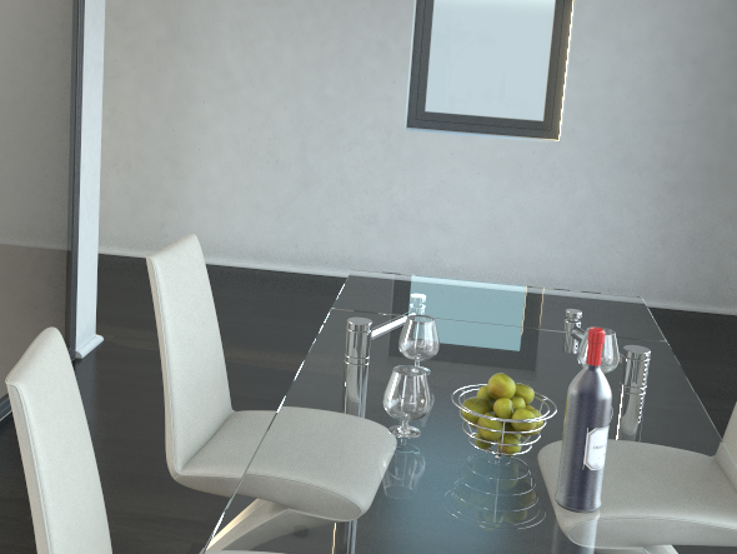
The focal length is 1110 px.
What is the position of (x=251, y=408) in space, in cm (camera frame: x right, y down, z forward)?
(-46, 52, 441)

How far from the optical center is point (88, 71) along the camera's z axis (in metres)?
4.60

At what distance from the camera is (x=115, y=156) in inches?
261

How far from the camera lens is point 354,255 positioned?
6611 millimetres

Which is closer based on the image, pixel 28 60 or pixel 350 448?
pixel 350 448

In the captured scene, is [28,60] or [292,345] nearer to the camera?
[28,60]

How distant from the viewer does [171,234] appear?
6.70 meters

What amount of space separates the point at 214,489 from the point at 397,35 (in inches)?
161

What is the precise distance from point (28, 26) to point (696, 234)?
4.00 m

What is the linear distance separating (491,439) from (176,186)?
4770 mm

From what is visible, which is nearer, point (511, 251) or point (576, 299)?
point (576, 299)

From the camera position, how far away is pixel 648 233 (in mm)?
6401

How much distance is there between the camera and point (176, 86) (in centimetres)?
649

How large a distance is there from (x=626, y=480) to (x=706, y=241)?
4.51 metres

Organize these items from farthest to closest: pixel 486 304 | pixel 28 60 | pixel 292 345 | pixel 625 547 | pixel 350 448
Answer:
pixel 292 345 > pixel 28 60 > pixel 486 304 > pixel 350 448 > pixel 625 547

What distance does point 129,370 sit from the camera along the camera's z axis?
15.5 feet

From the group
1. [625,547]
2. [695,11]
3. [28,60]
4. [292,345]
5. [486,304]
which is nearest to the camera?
[625,547]

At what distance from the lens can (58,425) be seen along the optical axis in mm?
1881

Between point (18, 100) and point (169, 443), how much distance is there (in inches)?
70.8

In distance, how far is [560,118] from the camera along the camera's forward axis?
256 inches

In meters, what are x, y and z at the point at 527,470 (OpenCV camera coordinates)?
(0.30, 0.37, 2.15)

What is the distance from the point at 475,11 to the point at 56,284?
10.2 feet

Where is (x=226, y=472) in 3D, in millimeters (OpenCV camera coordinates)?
(-338, 462, 2664)
